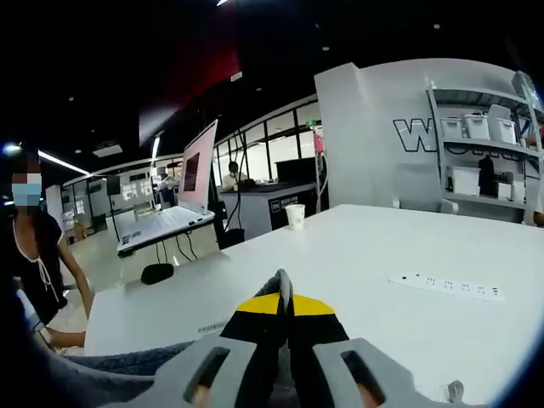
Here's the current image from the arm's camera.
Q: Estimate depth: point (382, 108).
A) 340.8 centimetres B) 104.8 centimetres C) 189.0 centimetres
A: C
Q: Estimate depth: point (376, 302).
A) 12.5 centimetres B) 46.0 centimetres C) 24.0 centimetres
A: C
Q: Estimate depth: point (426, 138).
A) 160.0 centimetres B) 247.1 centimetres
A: A
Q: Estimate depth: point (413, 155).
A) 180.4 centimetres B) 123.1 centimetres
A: A
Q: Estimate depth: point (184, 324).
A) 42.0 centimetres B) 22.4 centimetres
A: B
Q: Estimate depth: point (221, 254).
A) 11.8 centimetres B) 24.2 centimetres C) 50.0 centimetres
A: C
